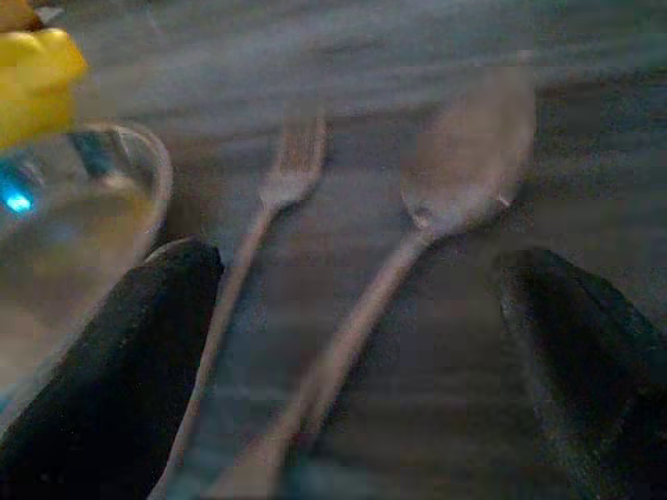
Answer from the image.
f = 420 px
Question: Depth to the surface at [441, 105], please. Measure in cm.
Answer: 17.4 centimeters

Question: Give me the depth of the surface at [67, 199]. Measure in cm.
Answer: 19.7 centimeters

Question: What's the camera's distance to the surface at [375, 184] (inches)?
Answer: 6.1 inches

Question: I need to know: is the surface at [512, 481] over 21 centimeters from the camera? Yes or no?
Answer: no

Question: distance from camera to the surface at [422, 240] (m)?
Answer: 0.132 meters

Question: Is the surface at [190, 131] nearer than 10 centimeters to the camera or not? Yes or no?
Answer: no

